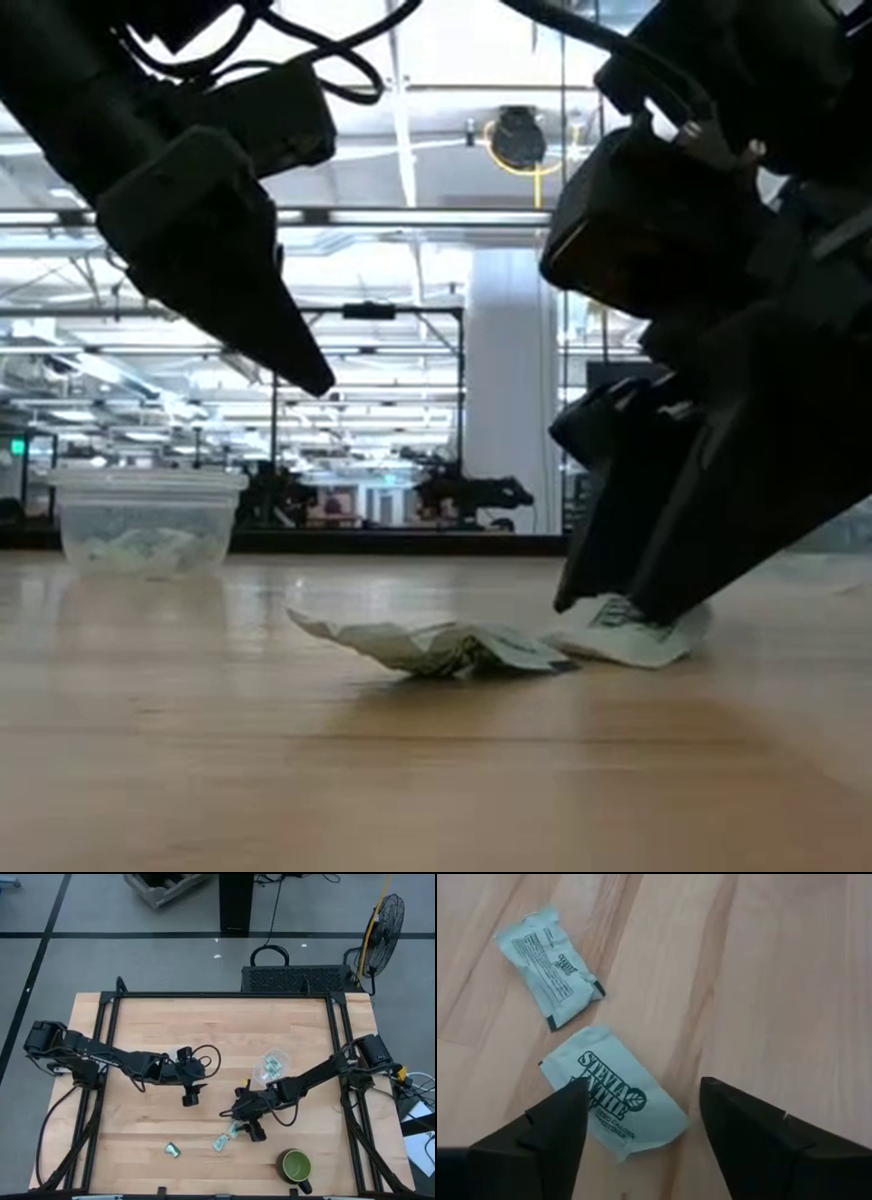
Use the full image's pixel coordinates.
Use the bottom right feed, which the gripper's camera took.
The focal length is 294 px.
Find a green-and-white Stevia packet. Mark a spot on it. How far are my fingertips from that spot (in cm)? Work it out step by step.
Where the fingertips would meet: pixel (643, 1088), depth ~ 10.9 cm
Green-and-white Stevia packet: pixel (614, 1096), depth ~ 11.1 cm
Forward = object depth - fingertip depth = 11.1 - 10.9 = 0.2 cm
Right of the fingertips ~ -1.1 cm
Down from the fingertips ~ 0.3 cm
Total distance = sqrt(forward**2 + right**2 + down**2) = sqrt(0.2**2 + (-1.1)**2 + 0.3**2) = 1.2 cm
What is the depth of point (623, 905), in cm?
14.9
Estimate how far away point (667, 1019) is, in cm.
12.5
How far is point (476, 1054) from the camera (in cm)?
13.6
